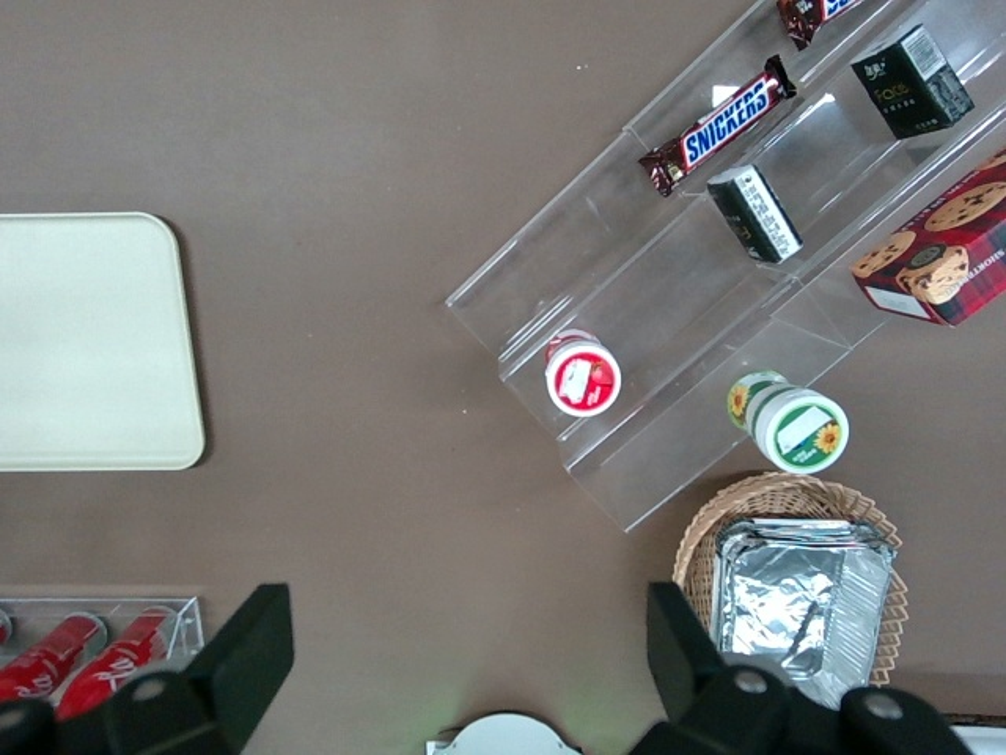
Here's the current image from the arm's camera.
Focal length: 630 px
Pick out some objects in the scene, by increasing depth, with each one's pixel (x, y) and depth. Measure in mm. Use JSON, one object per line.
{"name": "white green-lidded jar", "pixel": [800, 430], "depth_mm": 386}
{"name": "white red-lidded jar", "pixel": [583, 378], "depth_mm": 420}
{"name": "small black box", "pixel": [742, 195], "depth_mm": 433}
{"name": "chocolate bar", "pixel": [668, 164], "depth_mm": 504}
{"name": "clear plastic bin", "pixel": [667, 288], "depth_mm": 602}
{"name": "silver foil package", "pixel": [804, 596], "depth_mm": 603}
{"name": "wicker basket", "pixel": [767, 494], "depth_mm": 638}

